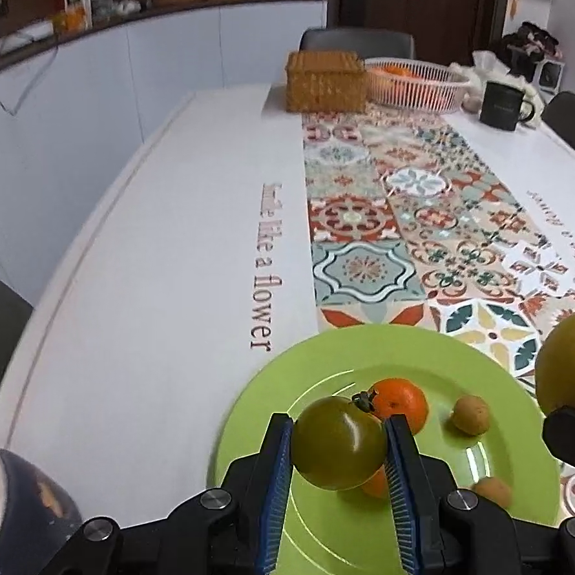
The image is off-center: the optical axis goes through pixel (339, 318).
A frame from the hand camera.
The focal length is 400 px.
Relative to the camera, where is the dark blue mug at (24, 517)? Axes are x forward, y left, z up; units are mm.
(134, 156, -96)
